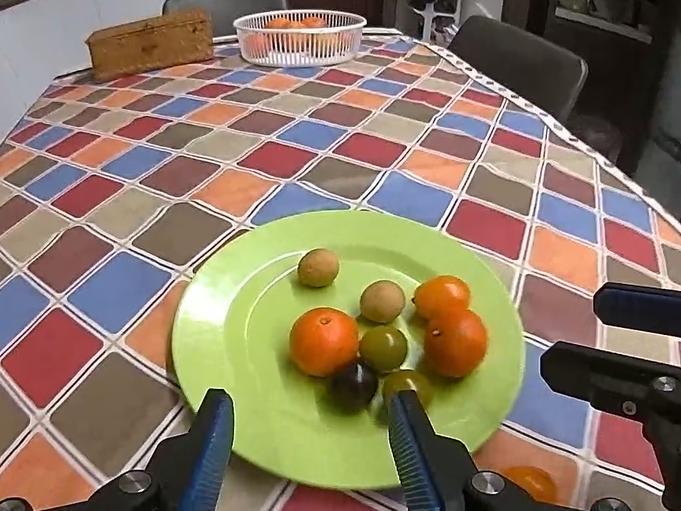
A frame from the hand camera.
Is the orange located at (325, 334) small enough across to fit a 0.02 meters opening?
no
